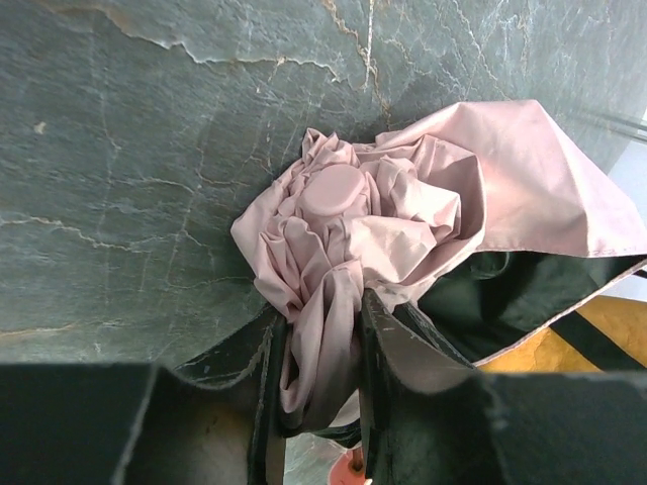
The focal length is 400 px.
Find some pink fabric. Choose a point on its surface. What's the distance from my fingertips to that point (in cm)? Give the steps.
Where the fingertips would meet: at (324, 296), depth ≈ 14.9 cm
Pink fabric: at (479, 176), depth ≈ 13.4 cm
Ahead = object depth − fingertip depth = 13.4 − 14.9 = -1.5 cm
Right of the fingertips ≈ 5.3 cm
Down from the fingertips ≈ -4.3 cm
Total distance = √(ahead² + right² + down²) = √((-1.5)² + 5.3² + (-4.3)²) = 7.0 cm
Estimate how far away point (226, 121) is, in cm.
10.5
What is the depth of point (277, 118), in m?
0.116
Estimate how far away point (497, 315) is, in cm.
18.6
